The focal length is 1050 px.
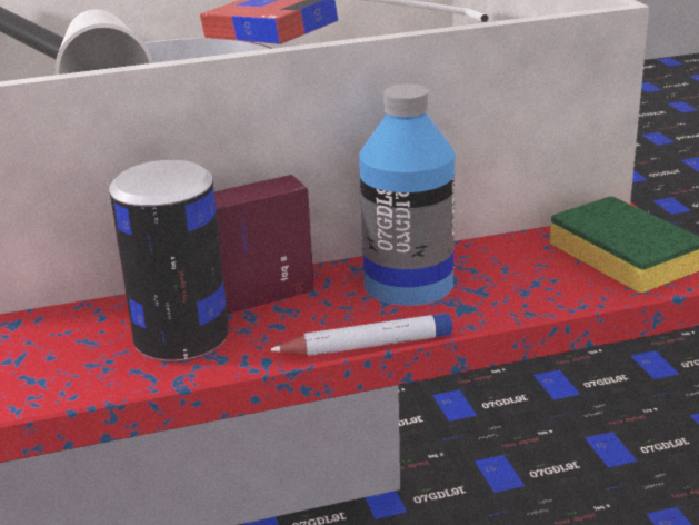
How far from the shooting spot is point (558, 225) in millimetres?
808

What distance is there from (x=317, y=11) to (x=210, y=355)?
0.376 m

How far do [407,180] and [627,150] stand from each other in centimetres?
23.0

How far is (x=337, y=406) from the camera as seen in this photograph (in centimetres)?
174.4

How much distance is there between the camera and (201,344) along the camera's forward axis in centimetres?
69.0

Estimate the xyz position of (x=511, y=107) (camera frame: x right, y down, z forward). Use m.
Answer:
(0.123, -0.117, 0.797)

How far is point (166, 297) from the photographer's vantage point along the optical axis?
667 millimetres

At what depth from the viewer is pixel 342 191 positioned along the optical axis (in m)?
0.791

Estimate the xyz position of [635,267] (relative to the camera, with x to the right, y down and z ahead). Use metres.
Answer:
(0.202, 0.004, 0.749)

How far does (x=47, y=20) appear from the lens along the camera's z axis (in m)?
1.053

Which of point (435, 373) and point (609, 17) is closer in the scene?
point (435, 373)

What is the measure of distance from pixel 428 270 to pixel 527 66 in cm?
17.6

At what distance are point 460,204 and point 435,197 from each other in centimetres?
11.1

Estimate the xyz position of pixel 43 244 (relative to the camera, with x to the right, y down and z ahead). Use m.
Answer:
(-0.220, -0.013, 0.745)

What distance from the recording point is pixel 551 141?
82.0 cm

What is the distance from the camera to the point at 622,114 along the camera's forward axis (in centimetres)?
82.5

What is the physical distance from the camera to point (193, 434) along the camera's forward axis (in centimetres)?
168.8

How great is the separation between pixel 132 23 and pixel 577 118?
1.632 ft

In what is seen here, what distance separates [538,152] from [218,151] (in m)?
0.252
